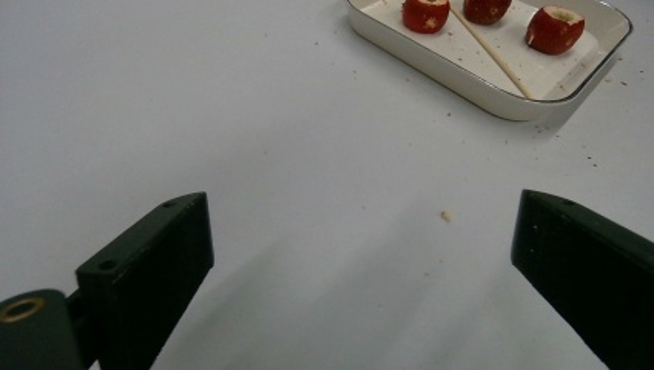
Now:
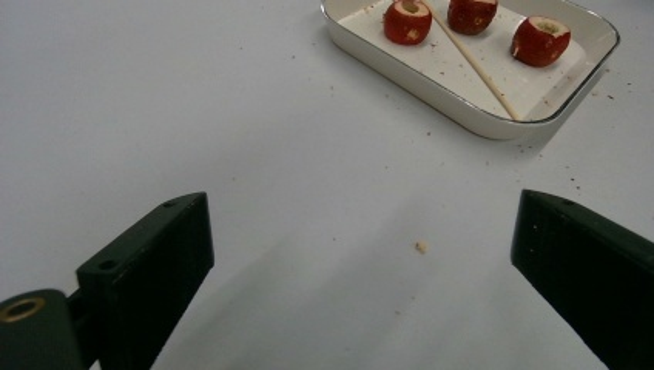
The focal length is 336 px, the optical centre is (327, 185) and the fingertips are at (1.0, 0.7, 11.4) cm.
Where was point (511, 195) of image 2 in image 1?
[530, 171]
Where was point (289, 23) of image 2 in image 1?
[311, 13]
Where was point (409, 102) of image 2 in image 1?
[429, 86]
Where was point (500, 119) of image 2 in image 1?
[520, 98]
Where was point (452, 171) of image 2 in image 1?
[473, 149]
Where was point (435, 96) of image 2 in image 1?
[455, 79]
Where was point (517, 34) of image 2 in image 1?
[532, 23]
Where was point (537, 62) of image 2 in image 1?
[552, 49]
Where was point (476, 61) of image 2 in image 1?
[492, 49]
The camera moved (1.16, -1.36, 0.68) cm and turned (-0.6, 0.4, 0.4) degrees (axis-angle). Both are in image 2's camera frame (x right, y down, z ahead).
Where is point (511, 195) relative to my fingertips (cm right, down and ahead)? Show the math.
Match in image 1: (530, 171)
Lens distortion: small
Without the rotation = (530, 171) rotated by (0.6, -0.4, -0.4) degrees = (527, 166)
Disparity in y = 166 - 195 = -29 px
Pixels from centre = 166 - 185 = -19 px
Depth = (focal length * move down - pixels from centre * move ahead) / disparity = (336 * (-1.36) - (-19) * 0.68) / (-29) = (-456.96 - (-12.92)) / (-29) = -444.04 / (-29) = 15.3 cm
Right of the camera = (x - centre x) * depth / focal length = (511 - 327) * 15.3 / 336 = 8.4 cm
Down from the camera = (y - centre y) * depth / focal length = (195 - 185) * 15.3 / 336 = 0.5 cm
From the fingertips = (right, down, depth) - fingertips = (8.4, 0.5, 15.3) - (1.0, 0.7, 11.4) = (7.4, -0.2, 3.9) cm
Would closing now pinch that exact spot? no
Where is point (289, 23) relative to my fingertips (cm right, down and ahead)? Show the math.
Match in image 1: (311, 13)
Lens distortion: small
Without the rotation = (311, 13) rotated by (0.6, -0.4, -0.4) degrees = (307, 9)
Disparity in x = 307 - 289 = 18 px
Pixels from centre = 307 - 327 = -20 px
Depth = (focal length * move right - pixels from centre * move ahead) / disparity = (336 * 1.16 - (-20) * 0.68) / 18 = (389.76 - (-13.6)) / 18 = 403.36 / 18 = 22.4 cm
Right of the camera = (x - centre x) * depth / focal length = (289 - 327) * 22.4 / 336 = -2.5 cm
Down from the camera = (y - centre y) * depth / focal length = (23 - 185) * 22.4 / 336 = -10.8 cm
From the fingertips = (right, down, depth) - fingertips = (-2.5, -10.8, 22.4) - (1.0, 0.7, 11.4) = (-3.5, -11.5, 11.0) cm
Would closing now pinch that exact spot? no
